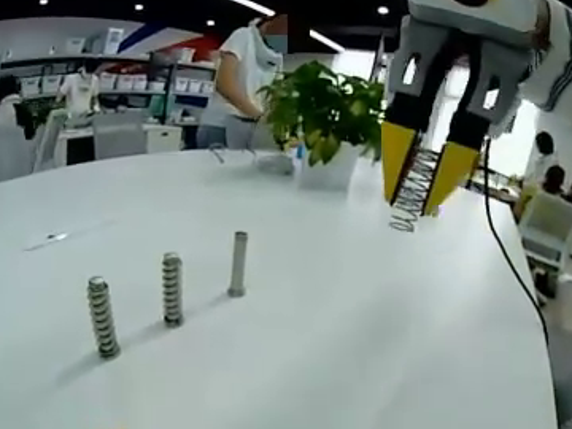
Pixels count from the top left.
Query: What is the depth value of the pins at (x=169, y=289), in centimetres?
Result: about 23.8 centimetres
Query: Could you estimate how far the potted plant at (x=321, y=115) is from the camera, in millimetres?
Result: about 786 millimetres
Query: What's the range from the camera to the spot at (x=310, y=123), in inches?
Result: about 31.3 inches
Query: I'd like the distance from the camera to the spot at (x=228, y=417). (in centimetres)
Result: about 16.9 centimetres
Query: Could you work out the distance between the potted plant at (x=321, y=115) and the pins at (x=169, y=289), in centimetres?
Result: about 64.3 centimetres
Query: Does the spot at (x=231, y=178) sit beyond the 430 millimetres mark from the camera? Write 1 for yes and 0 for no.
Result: 1
